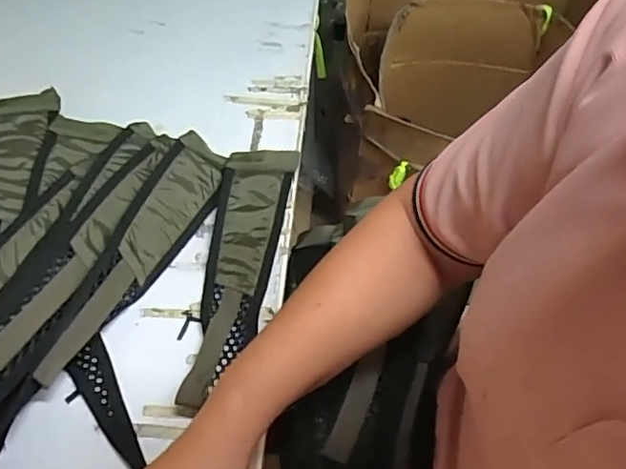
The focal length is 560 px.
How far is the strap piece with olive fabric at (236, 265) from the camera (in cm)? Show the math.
Endpoints: (257, 151), (194, 412)
Physical size ~ 26.1 cm
Size in pixels = sqrt((257 - 194)**2 + (412 - 151)**2) = 268 px
Depth = focal length * physical size / size in pixels = 560 * 26.1 / 268 = 54.5 cm
